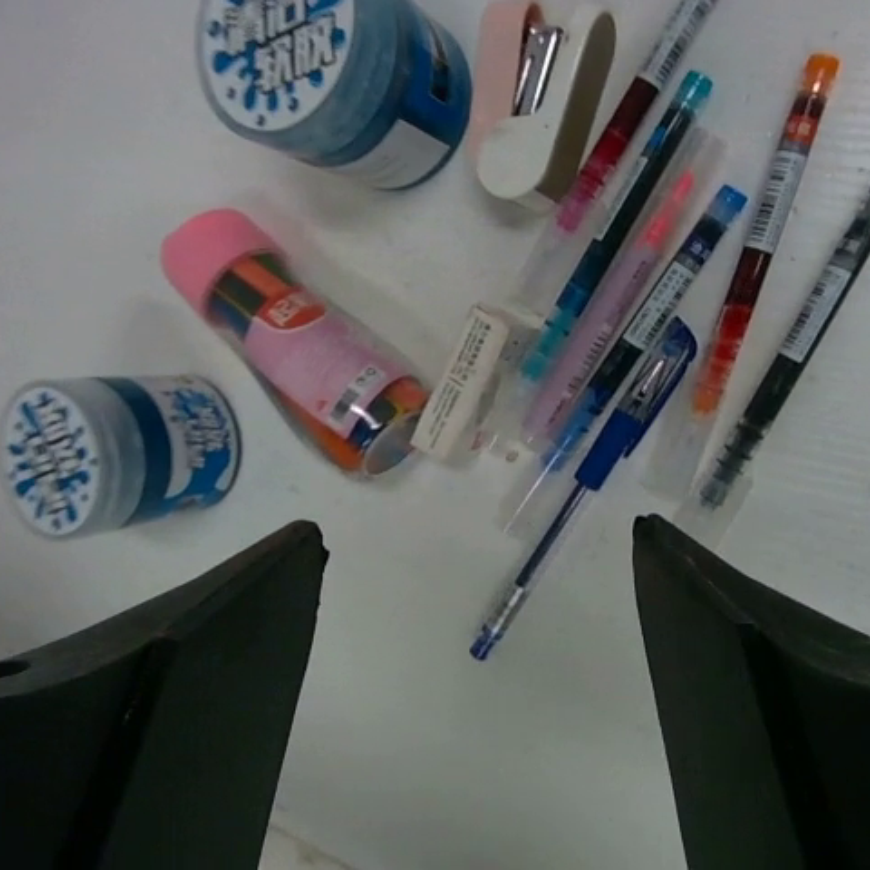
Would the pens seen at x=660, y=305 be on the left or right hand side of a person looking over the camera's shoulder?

right

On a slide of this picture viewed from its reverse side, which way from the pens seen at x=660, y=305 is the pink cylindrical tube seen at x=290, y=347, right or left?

right

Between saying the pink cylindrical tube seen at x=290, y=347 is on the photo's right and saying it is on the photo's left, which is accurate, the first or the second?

the second

